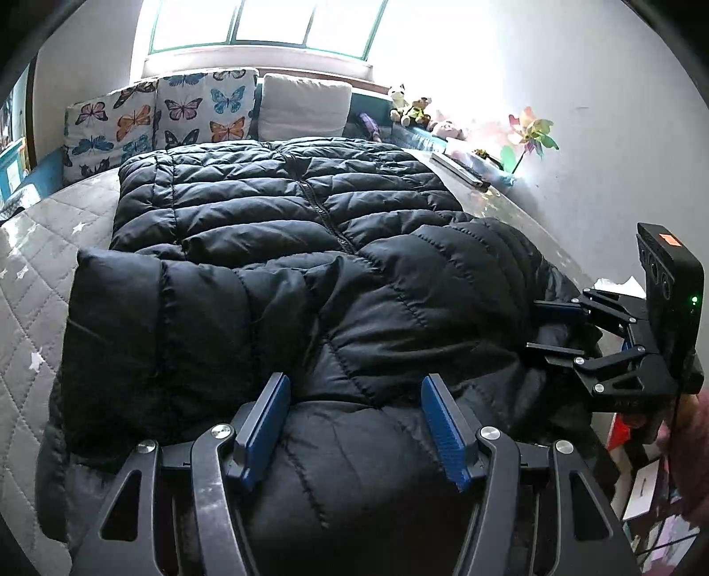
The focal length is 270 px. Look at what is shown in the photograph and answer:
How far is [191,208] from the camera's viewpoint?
0.214m

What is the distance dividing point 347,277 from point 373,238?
108 mm

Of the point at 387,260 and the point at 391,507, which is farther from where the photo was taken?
the point at 387,260

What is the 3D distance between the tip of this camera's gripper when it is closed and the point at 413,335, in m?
0.038

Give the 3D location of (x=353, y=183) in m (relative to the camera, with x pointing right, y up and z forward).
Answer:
(-0.002, 0.153, 0.324)

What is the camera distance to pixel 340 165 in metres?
0.353

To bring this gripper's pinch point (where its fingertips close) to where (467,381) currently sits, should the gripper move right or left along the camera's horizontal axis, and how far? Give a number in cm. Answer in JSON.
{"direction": "right", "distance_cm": 6.6}

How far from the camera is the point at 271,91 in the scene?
53.93 inches

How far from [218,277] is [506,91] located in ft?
6.810

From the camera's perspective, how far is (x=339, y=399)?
0.123m

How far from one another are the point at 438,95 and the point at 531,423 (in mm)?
2522

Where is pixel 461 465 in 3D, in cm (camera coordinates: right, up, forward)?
(3.1, -4.8, 6.6)

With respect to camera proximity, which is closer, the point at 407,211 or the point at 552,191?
the point at 407,211

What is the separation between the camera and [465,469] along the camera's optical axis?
0.206 ft

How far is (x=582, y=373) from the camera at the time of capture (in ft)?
0.449

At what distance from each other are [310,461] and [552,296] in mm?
250

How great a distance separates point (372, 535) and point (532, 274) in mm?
241

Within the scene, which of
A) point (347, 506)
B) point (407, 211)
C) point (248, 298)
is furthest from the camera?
point (407, 211)

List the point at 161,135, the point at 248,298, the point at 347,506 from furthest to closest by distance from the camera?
the point at 161,135
the point at 248,298
the point at 347,506

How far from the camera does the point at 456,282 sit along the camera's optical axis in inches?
6.68

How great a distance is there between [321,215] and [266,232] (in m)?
0.078

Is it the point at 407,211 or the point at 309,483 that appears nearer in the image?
the point at 309,483

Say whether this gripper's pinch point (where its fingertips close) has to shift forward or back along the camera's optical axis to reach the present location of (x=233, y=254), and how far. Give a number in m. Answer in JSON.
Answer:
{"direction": "forward", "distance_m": 0.066}

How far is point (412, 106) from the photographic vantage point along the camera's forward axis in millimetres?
1926

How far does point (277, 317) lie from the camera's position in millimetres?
141

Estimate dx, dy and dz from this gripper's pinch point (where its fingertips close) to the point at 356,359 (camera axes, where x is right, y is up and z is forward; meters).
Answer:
(0.001, 0.007, 0.003)

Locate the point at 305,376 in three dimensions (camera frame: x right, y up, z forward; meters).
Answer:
(-0.025, -0.037, 0.134)
